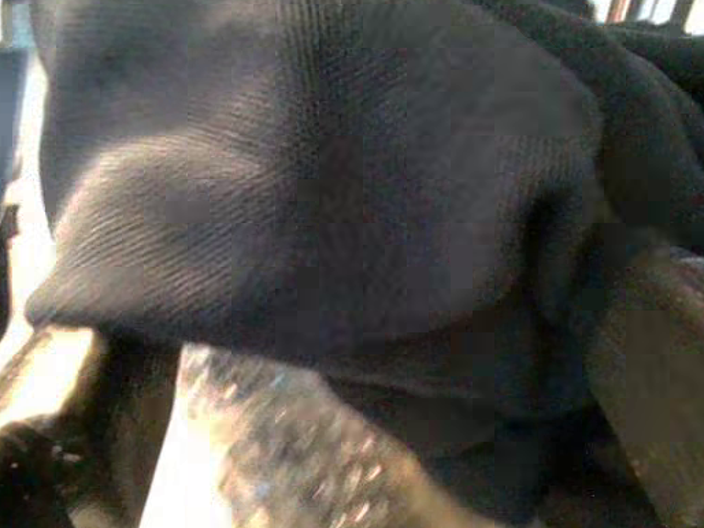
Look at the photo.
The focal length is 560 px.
Operator: need distance the spot at pixel (548, 497) to the spot at pixel (500, 349)
Measure in mm.
Robot: 39
Operator: 100 mm: is the spot at pixel (360, 296) farther than that from the camera?
Robot: No.
Operator: Check whether the spot at pixel (500, 349) lies at a greater depth than the spot at pixel (236, 498).
Robot: No.
Operator: Camera-wise, the spot at pixel (348, 123) or the spot at pixel (597, 77), which is closer?
Robot: spot at pixel (348, 123)
Operator: Which has the lower depth value, the spot at pixel (638, 434) or the spot at pixel (548, 497)?
Robot: spot at pixel (638, 434)
